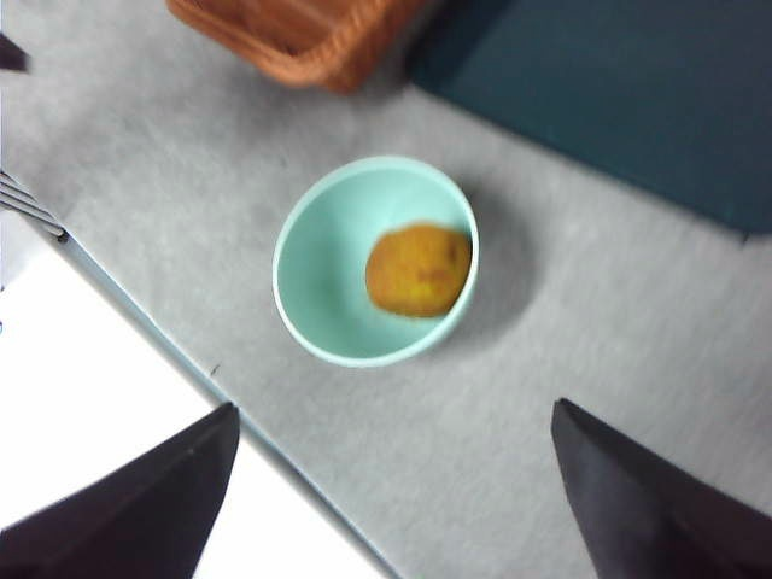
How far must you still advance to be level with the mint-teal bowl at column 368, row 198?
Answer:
0.221 meters
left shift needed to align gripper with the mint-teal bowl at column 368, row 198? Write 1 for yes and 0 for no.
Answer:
1
